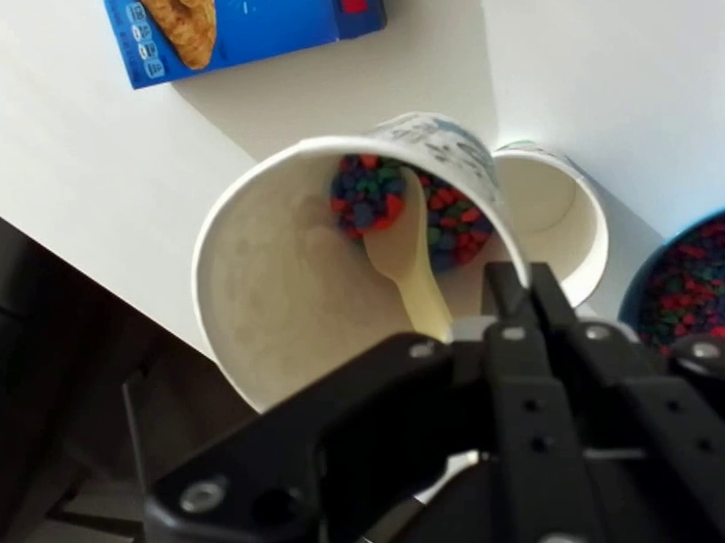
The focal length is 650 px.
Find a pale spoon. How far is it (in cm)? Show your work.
Location: (404, 260)
Edge pixels: (372, 266), (428, 253)
Apparent span = √((428 − 372)² + (266 − 253)²) = 57 px
Actual span ≈ 2.1 cm
Distance from the camera = focal length × actual span ÷ apparent span = 650 × 2.1 ÷ 57 = 23.9 cm
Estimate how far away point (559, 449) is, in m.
0.088
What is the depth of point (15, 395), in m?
1.152
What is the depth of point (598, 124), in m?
0.398
